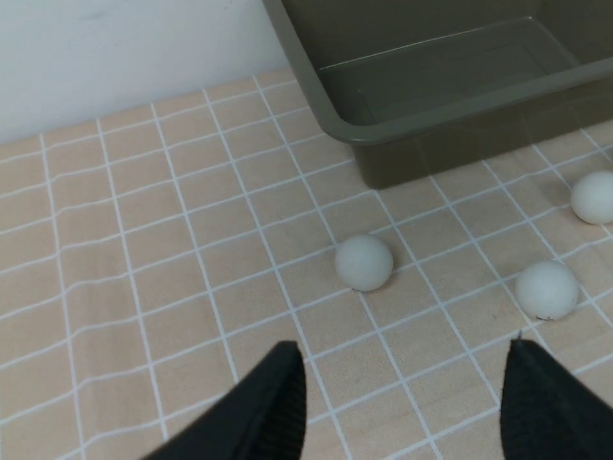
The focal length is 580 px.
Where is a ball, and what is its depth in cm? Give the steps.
Position in the image: (364, 262)
Opposite edges: (336, 270), (391, 256)
Size in the image = √((391 − 336)² + (270 − 256)²) = 57 px
Actual size ≈ 3.9 cm
Depth = focal length × actual size / size in the image = 580 × 3.9 / 57 = 39.7 cm
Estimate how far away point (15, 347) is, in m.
0.383
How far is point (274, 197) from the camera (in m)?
0.462
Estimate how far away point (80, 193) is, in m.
0.466
